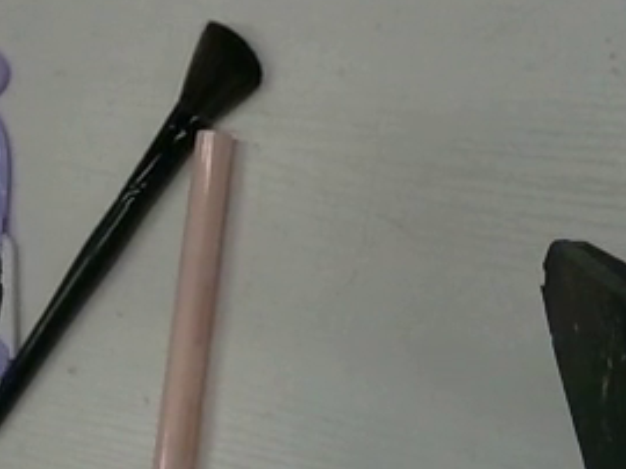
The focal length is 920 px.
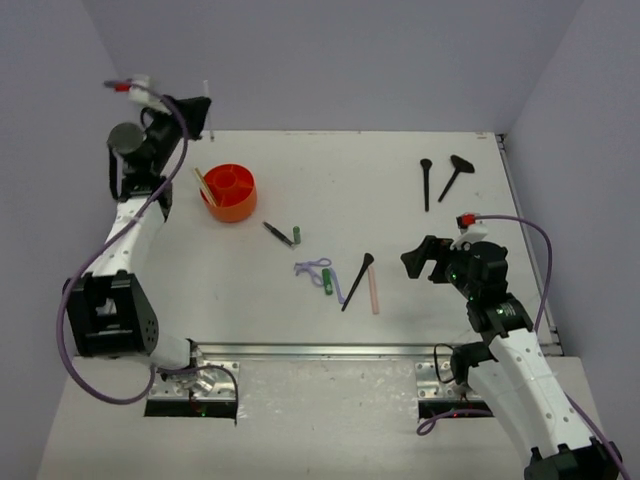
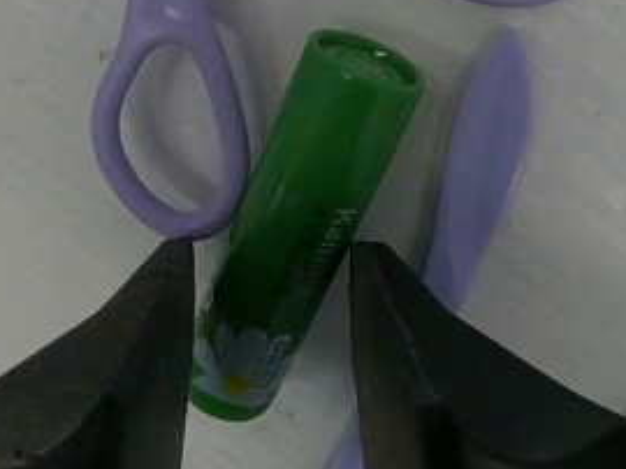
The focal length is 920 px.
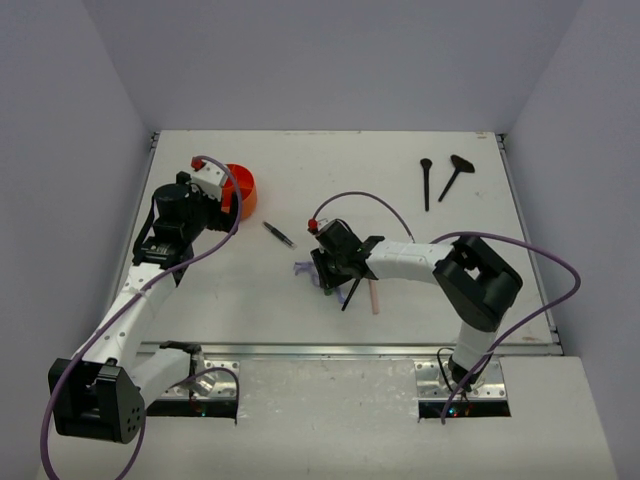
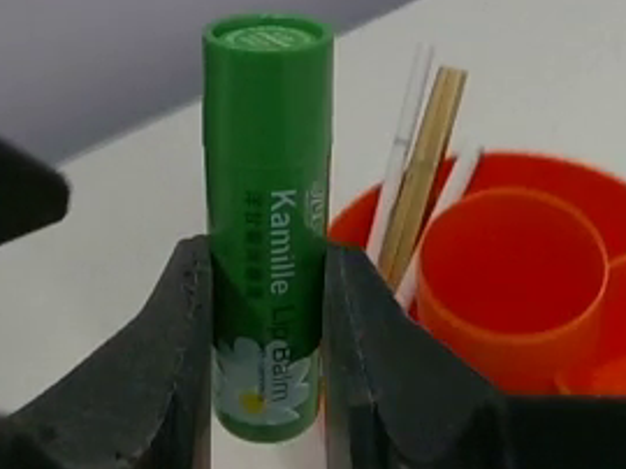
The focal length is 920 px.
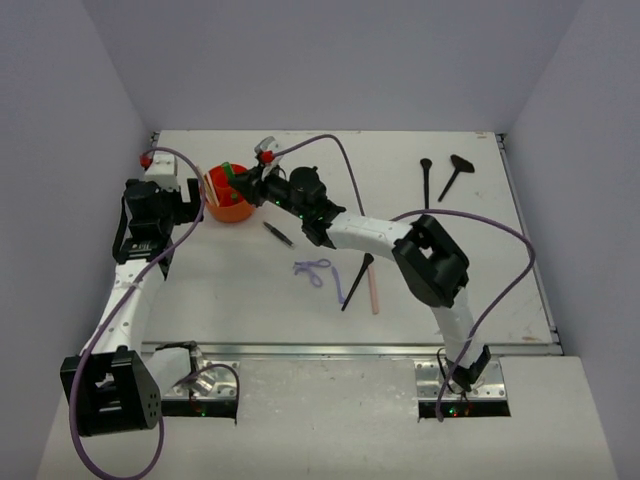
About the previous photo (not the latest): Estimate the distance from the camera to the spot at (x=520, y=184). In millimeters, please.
365 mm

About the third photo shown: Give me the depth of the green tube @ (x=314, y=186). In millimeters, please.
134 mm

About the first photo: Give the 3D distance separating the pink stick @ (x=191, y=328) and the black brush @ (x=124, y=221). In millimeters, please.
47 mm

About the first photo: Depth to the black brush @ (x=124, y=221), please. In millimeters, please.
326 mm

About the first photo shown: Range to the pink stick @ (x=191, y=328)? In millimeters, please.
310 mm

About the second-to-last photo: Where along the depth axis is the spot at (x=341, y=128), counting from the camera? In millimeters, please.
525 mm

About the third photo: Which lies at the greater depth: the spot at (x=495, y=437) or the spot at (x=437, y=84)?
The spot at (x=437, y=84)

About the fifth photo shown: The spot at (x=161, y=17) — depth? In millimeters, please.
558 mm

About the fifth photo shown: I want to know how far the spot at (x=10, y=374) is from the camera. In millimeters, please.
440 mm

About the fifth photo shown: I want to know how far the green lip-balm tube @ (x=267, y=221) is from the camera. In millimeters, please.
130 mm

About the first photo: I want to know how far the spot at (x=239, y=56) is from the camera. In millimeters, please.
316 mm

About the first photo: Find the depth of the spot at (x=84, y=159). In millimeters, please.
344 mm

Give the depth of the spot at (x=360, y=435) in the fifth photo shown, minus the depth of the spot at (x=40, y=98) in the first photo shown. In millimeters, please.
-277 mm

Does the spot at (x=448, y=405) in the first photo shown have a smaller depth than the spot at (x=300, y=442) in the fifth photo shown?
Yes

